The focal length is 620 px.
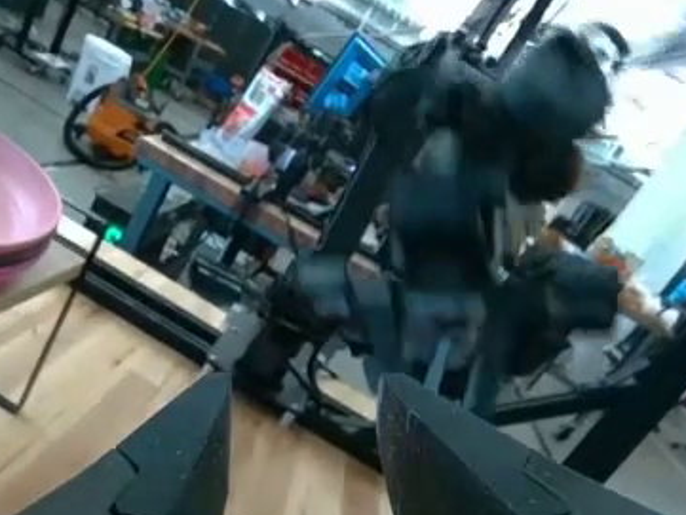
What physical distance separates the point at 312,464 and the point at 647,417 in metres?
0.356

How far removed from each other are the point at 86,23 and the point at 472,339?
19.670 feet

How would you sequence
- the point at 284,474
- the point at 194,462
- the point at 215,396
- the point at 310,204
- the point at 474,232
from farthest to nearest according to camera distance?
the point at 310,204, the point at 284,474, the point at 474,232, the point at 215,396, the point at 194,462

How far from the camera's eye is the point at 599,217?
531.5 cm

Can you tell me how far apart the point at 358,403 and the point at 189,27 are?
506.6 centimetres

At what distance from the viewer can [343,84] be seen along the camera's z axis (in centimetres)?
312.2

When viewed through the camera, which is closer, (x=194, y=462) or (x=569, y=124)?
(x=194, y=462)

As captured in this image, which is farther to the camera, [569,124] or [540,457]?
[569,124]

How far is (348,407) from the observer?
0.777 metres

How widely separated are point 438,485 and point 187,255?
110.10 inches

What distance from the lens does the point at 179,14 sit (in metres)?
5.205

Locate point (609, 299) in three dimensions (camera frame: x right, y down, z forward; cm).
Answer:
(14.3, 2.4, 35.6)

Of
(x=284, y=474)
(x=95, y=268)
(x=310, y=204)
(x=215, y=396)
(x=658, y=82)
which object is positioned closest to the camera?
(x=215, y=396)

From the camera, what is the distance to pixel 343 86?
312.4cm

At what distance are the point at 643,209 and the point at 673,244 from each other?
0.326 m

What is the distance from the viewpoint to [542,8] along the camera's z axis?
1739mm

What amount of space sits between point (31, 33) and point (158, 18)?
128.5 centimetres

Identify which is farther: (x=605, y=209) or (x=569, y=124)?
(x=605, y=209)

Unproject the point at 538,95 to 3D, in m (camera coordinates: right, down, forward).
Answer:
(0.107, -0.090, 0.367)

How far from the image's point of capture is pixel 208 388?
0.093 m

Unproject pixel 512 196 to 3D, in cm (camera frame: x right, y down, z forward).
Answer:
(9.8, -3.5, 38.3)

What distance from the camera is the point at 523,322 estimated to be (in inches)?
14.07

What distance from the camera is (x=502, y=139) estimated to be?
37.9 cm
